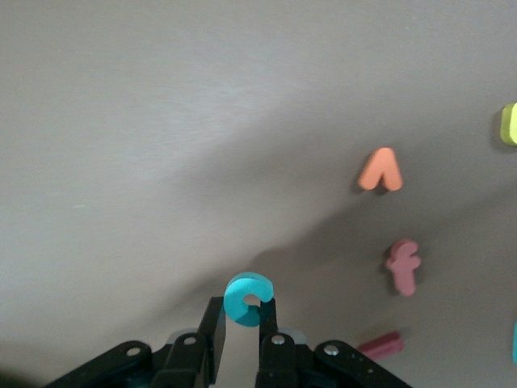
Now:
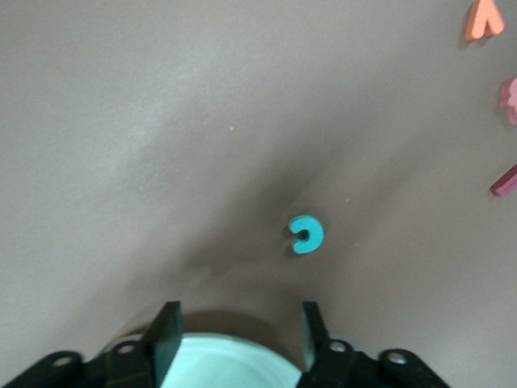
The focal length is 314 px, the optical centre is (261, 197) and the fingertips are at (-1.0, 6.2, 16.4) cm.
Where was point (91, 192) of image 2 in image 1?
out of view
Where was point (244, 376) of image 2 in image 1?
out of view
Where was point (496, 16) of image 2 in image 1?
[394, 172]
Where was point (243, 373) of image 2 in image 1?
out of view
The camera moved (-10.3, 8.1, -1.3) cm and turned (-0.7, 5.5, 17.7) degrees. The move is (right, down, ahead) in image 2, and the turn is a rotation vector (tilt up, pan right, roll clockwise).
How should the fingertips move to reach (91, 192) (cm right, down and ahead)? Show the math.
Match in image 1: out of view, so can't triangulate
Depth ~ 19.0 cm
Right of the camera = (x - centre x) * depth / focal length = (91 - 261) * 19.0 / 314 = -10.3 cm
Down from the camera = (y - centre y) * depth / focal length = (192 - 197) * 19.0 / 314 = -0.3 cm
Offset = (right, down, depth) - fingertips = (-10.3, -0.3, 19.0) - (-1.0, 6.2, 16.4) = (-9.3, -6.5, 2.6) cm
Between the fingers? no
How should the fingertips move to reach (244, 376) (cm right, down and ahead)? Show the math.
Match in image 1: out of view, so can't triangulate
Depth ~ 21.4 cm
Right of the camera = (x - centre x) * depth / focal length = (244 - 261) * 21.4 / 314 = -1.2 cm
Down from the camera = (y - centre y) * depth / focal length = (376 - 197) * 21.4 / 314 = 12.2 cm
Offset = (right, down, depth) - fingertips = (-1.2, 12.2, 21.4) - (-1.0, 6.2, 16.4) = (-0.2, 6.0, 5.0) cm
Between the fingers? no
